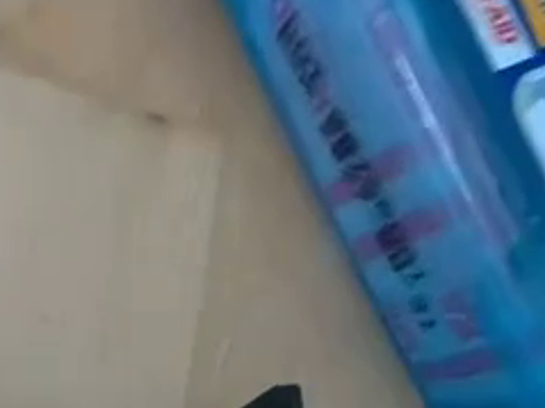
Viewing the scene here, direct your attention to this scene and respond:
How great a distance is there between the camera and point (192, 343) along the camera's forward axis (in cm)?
14.0

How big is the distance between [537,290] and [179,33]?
0.296 ft

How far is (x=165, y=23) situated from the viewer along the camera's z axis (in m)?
0.161

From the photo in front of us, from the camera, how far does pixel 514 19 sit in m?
0.130

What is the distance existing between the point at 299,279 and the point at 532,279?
51 millimetres

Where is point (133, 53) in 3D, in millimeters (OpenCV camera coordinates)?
(-26, -29, 156)

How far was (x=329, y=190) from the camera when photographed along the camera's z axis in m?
0.153

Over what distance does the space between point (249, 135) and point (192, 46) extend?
21 millimetres

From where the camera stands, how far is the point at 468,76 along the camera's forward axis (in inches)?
4.92

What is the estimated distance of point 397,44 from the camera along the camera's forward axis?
12.6 cm

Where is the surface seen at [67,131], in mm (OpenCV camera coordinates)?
(-36, -13, 145)

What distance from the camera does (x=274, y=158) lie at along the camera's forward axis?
160mm

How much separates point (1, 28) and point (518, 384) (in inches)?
4.44

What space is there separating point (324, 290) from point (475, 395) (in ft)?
0.126

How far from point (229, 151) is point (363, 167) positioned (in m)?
0.030

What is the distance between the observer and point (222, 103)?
6.30 inches

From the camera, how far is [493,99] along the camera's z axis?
0.409 ft

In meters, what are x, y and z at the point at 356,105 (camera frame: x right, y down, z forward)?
(0.016, -0.018, 0.137)
